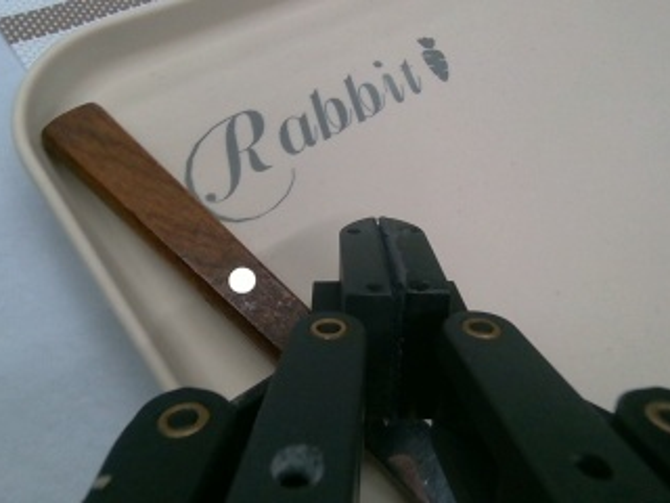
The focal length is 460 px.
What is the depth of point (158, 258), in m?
0.111
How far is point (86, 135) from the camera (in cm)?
10.8
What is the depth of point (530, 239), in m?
0.132
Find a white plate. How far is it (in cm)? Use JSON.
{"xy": [576, 164], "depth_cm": 14.8}
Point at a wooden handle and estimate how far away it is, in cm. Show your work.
Pixel: (88, 141)
Opposite edges: (155, 247), (198, 201)
Size in the image = √((198 - 155)² + (247 - 201)²) = 63 px
True size ≈ 1.5 cm
Distance from the camera = focal length × true size / size in the image = 460 × 1.5 / 63 = 11.0 cm
